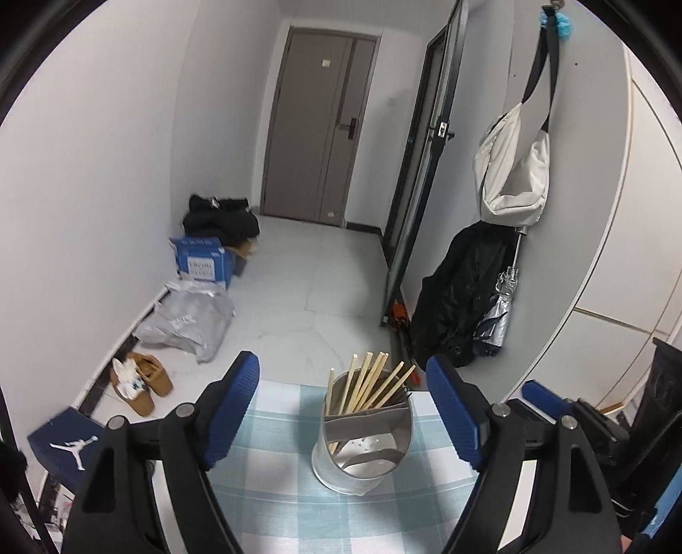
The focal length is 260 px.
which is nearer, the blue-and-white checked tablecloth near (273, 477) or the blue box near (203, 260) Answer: the blue-and-white checked tablecloth
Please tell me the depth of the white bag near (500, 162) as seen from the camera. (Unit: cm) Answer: around 45.0 cm
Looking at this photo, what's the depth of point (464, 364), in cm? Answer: around 69.0 cm
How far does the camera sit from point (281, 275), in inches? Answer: around 63.6 in
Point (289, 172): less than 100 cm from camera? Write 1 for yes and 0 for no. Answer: 0
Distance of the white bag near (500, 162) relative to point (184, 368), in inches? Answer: around 47.9 in
